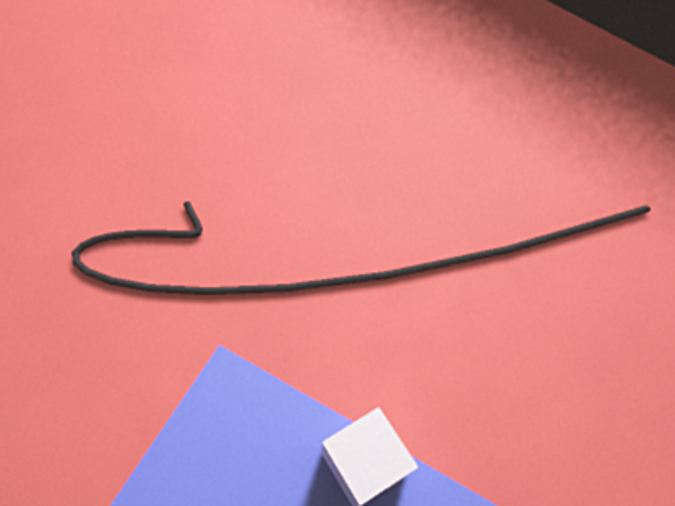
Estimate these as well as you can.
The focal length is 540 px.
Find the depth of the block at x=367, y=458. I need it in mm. Its depth is about 196 mm.
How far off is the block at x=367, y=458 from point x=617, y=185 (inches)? It's about 7.9 in.
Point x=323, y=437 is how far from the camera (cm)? 22.3 cm or so.
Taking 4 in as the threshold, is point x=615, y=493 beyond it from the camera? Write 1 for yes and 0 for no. 1
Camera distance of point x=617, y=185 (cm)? It's 29.6 cm away.
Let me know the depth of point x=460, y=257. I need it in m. That's 0.266 m.
